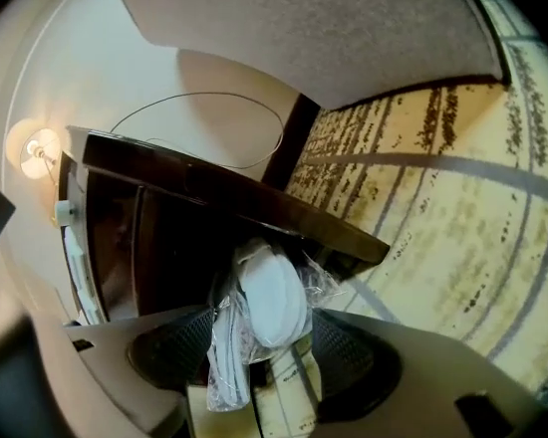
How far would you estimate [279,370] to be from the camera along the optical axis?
260 millimetres

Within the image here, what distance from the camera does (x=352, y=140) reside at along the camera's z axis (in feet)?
1.146

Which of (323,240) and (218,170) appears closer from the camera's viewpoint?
(218,170)

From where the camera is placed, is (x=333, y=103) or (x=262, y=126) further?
(x=262, y=126)

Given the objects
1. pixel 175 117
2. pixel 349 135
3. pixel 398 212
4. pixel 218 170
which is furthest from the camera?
pixel 175 117

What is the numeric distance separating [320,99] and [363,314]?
582 mm

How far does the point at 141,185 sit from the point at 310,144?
602 mm

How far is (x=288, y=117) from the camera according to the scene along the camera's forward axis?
0.590m

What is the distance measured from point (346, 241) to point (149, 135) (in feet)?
2.435

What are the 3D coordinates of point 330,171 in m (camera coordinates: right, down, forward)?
(0.154, -0.131, 0.398)

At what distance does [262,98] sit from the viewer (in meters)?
0.538

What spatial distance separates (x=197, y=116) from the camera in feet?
1.625

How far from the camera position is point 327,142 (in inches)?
18.03

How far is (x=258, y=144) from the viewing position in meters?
0.592

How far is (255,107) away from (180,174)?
0.613 meters

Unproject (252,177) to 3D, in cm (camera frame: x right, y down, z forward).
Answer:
(-8.9, -17.6, 62.6)

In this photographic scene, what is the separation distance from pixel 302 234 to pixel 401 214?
172 millimetres

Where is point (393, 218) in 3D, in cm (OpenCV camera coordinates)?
(18.4, -0.4, 20.3)

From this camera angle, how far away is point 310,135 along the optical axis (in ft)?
1.974

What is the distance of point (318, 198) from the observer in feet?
1.339

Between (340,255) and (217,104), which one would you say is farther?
(217,104)

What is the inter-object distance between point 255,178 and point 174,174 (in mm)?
549

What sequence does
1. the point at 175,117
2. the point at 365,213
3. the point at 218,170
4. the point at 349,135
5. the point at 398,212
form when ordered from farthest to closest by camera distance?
the point at 175,117
the point at 349,135
the point at 365,213
the point at 398,212
the point at 218,170
